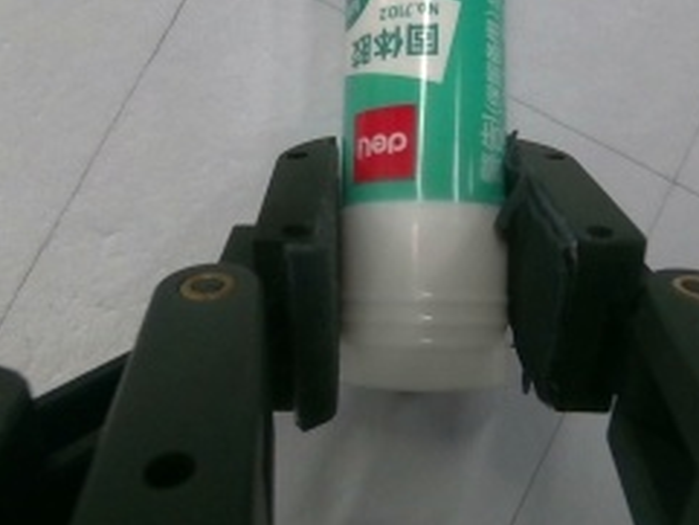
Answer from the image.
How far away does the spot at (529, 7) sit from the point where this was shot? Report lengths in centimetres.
11.1 cm

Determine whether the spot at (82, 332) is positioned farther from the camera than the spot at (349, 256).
yes

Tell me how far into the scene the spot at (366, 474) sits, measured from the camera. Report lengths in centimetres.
10.7 cm

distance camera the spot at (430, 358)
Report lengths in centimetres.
8.1 cm

